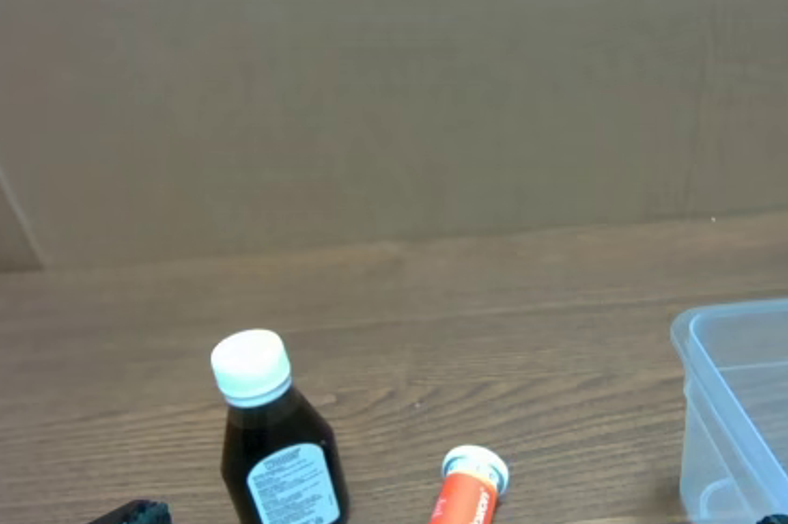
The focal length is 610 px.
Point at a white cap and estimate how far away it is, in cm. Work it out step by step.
Position in the image: (253, 368)
Endpoints: (239, 332), (263, 403)
Size in pixels = √((263 - 239)² + (403 - 332)²) = 75 px
Physical size ≈ 3.3 cm
Distance from the camera = focal length · physical size / size in pixels = 610 · 3.3 / 75 = 26.8 cm
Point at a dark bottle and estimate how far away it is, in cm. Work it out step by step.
Position in the image: (281, 461)
Endpoints: (223, 455), (329, 428)
Size in pixels = √((329 - 223)² + (455 - 428)²) = 109 px
Physical size ≈ 4.7 cm
Distance from the camera = focal length · physical size / size in pixels = 610 · 4.7 / 109 = 26.3 cm
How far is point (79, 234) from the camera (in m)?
0.60
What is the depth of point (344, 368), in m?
0.43
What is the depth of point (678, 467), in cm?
32.4
